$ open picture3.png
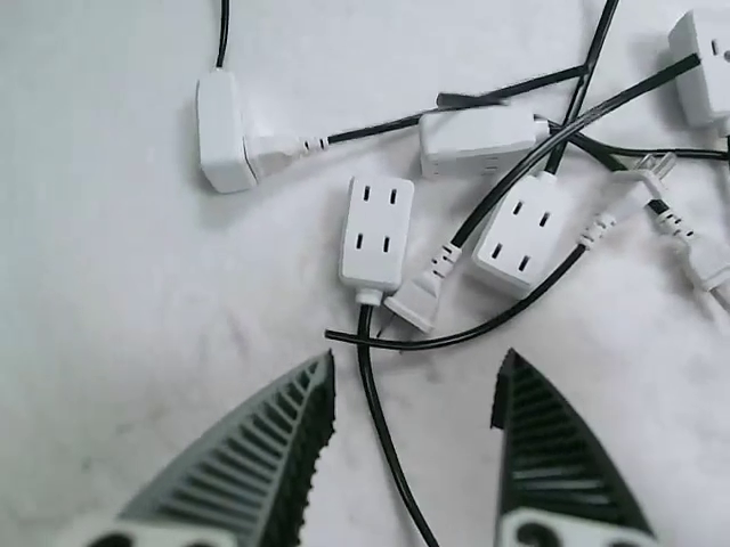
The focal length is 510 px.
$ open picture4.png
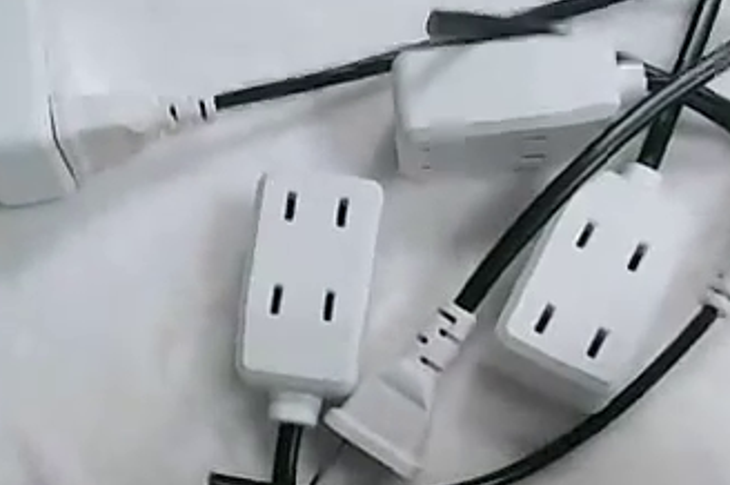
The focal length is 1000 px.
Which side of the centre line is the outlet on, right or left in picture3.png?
Right

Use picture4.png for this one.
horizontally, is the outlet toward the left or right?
Right

